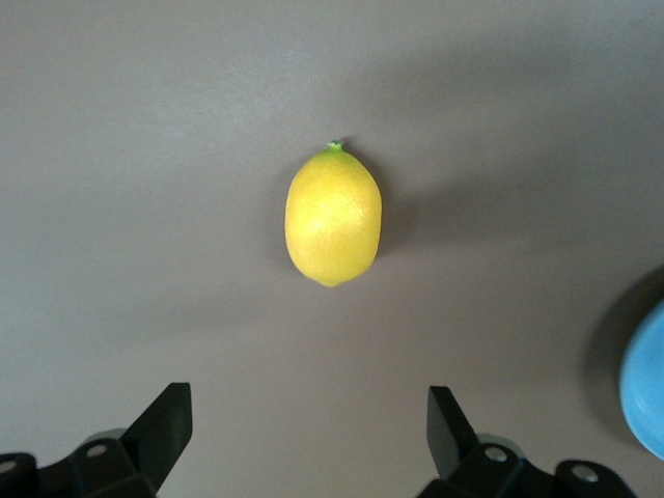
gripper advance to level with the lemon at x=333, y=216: 7.7 centimeters
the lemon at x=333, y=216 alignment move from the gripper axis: 0.9 centimeters right, 7.7 centimeters up
